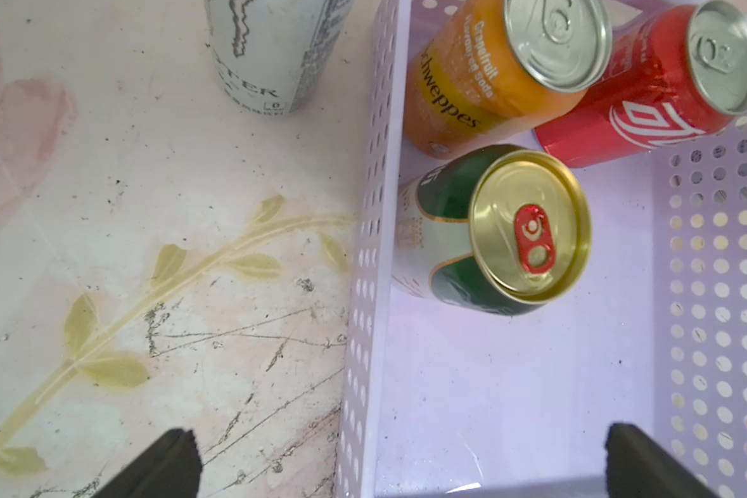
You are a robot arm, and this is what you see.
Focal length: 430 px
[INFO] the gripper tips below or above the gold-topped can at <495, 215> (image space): below
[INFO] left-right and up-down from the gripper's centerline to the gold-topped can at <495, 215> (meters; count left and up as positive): [-0.035, 0.015]
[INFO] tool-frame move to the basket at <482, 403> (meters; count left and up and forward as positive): [-0.052, -0.137, 0.128]
